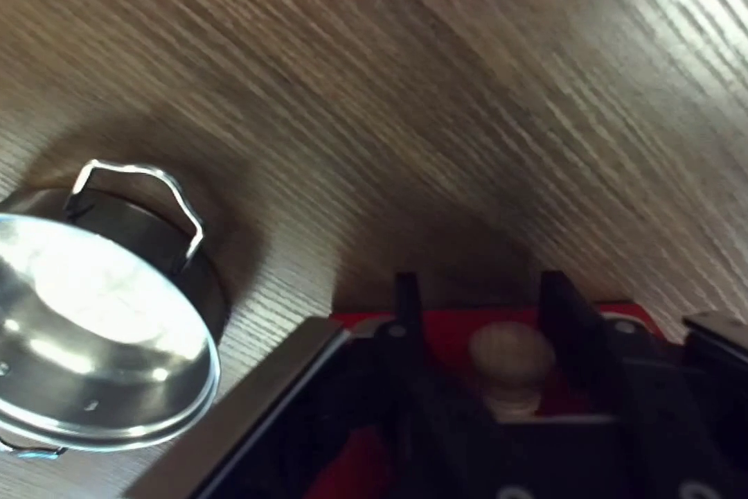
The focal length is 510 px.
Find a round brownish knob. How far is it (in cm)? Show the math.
Location: (510, 348)
Endpoints: (480, 379), (554, 355)
Size in the image = √((554 − 480)² + (379 − 355)²) = 78 px
Actual size ≈ 2.3 cm
Distance = focal length × actual size / size in the image = 510 × 2.3 / 78 = 15.0 cm
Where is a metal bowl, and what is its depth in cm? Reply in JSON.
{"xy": [94, 310], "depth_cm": 19.6}
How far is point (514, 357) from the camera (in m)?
0.144
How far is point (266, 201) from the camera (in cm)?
17.3
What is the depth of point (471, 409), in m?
0.089
